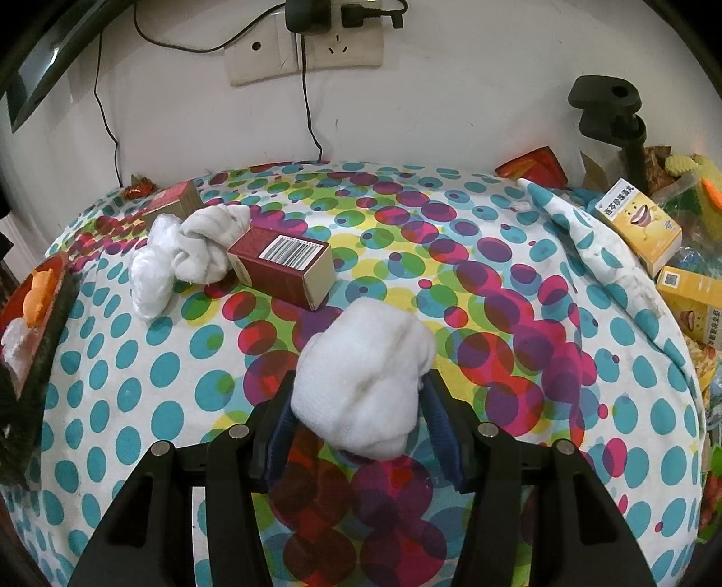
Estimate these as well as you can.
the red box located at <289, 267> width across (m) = 0.038
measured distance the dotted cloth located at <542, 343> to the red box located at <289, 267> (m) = 0.144
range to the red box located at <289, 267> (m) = 0.139
